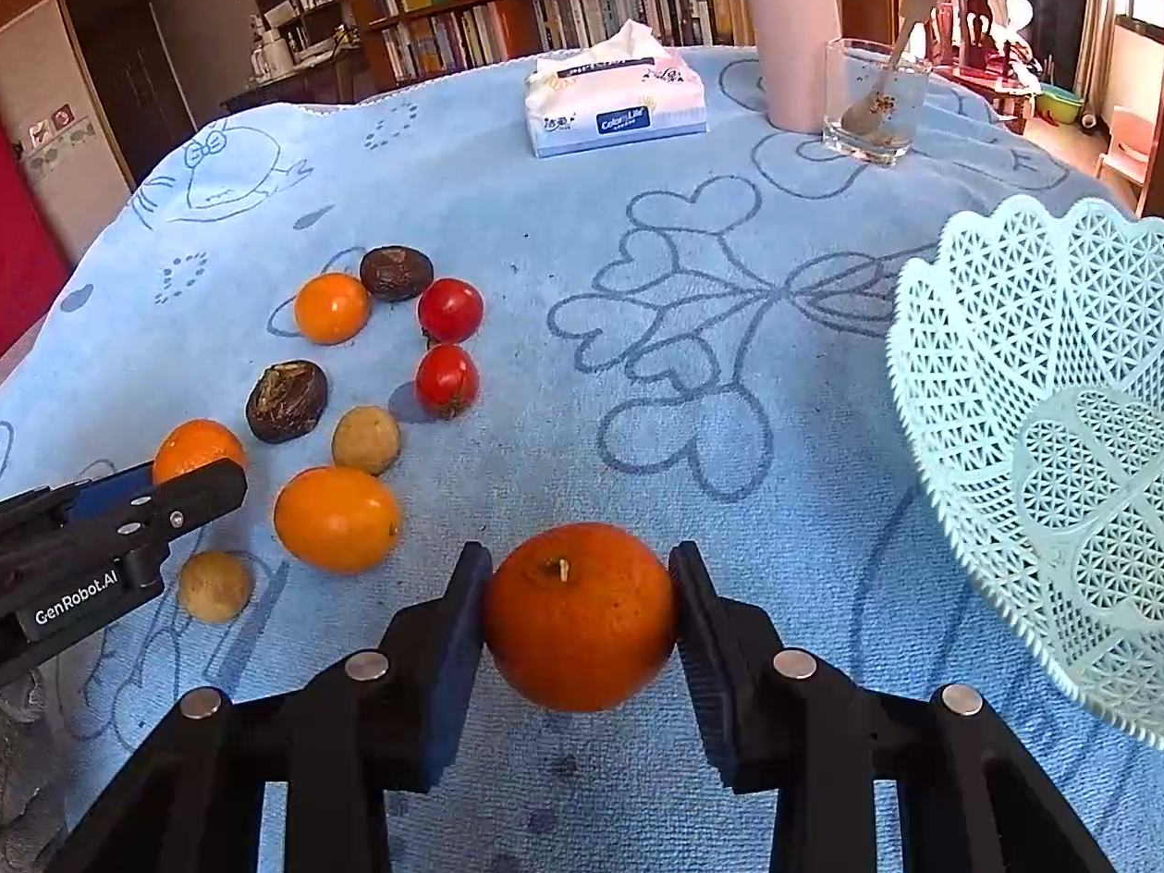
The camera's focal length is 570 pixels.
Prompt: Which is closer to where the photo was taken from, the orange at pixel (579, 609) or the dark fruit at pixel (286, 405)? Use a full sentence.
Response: Of the orange at pixel (579, 609) and the dark fruit at pixel (286, 405), the shallower in depth is the orange.

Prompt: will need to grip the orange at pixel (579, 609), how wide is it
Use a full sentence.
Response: The real width of the orange at pixel (579, 609) is roughly 3.6 centimetres.

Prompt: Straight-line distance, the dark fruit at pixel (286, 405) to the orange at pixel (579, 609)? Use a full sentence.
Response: In the real scene, the dark fruit at pixel (286, 405) and the orange at pixel (579, 609) are separated by 18.0 centimetres, point to point.

